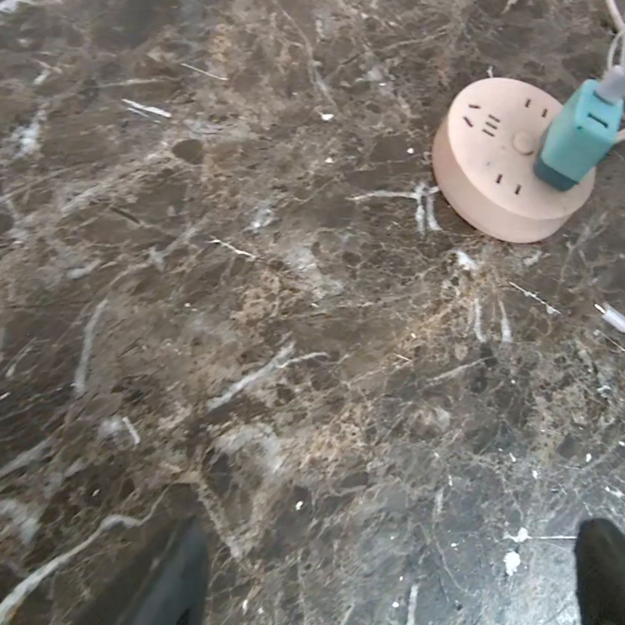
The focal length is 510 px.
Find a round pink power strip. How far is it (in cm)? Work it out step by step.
Pixel: (501, 114)
Edges: (471, 85), (544, 238)
Span in the image = sqrt((544 - 471)^2 + (238 - 85)^2) = 170 px
True span: about 10.2 cm
Depth = focal length * true span / span in the image = 510 * 10.2 / 170 = 30.6 cm
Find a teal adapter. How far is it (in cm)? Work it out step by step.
Pixel: (582, 133)
Edges: (561, 111), (611, 147)
Span in the image = sqrt((611 - 561)^2 + (147 - 111)^2) = 62 px
True span: about 3.2 cm
Depth = focal length * true span / span in the image = 510 * 3.2 / 62 = 26.3 cm
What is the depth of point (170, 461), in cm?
22.2
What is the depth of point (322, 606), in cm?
21.5
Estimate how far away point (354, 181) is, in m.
0.31
